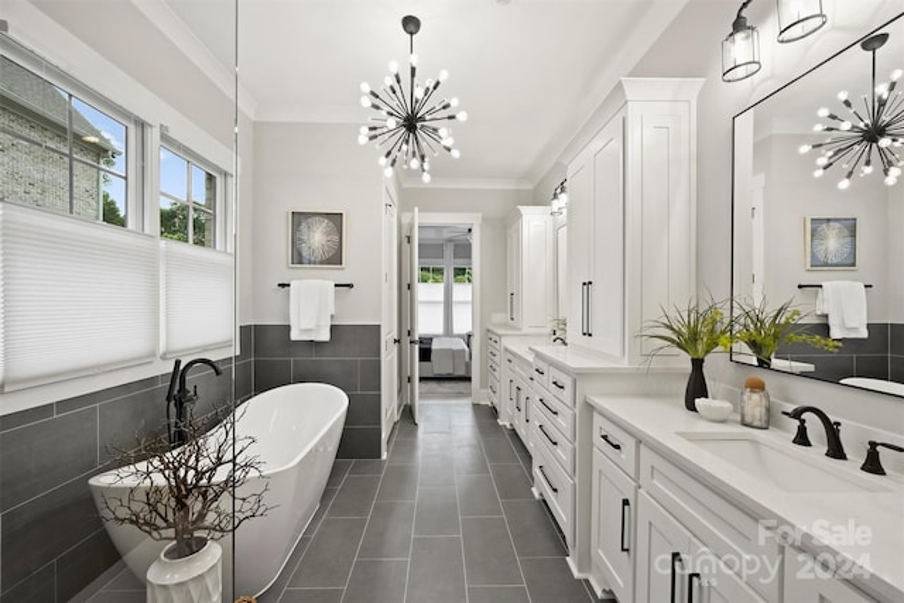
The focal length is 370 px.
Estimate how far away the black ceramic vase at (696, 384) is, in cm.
159.7
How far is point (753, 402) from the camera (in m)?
1.39
